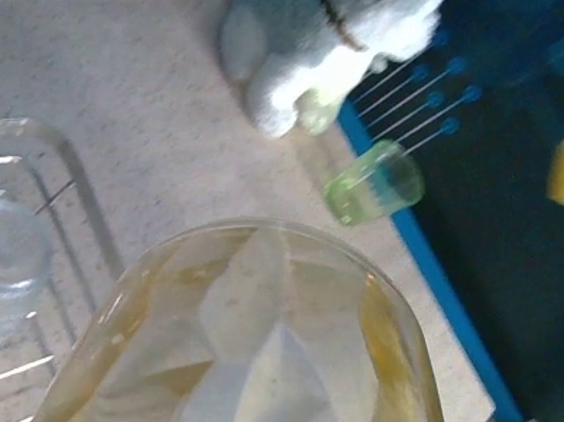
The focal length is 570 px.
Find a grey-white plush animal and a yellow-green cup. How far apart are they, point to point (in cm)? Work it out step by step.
Grey-white plush animal: pixel (334, 10), depth ≈ 50.9 cm
Yellow-green cup: pixel (373, 182), depth ≈ 57.7 cm
Gap in the image plane ≈ 15.7 cm
Depth gap = 57.7 - 50.9 = 6.8 cm
Total distance = √(gap in the image plane² + depth gap²) = √(15.7² + 6.8²) = 17.1 cm
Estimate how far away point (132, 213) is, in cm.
45.7
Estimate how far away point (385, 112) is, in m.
0.716
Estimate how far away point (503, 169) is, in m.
0.638
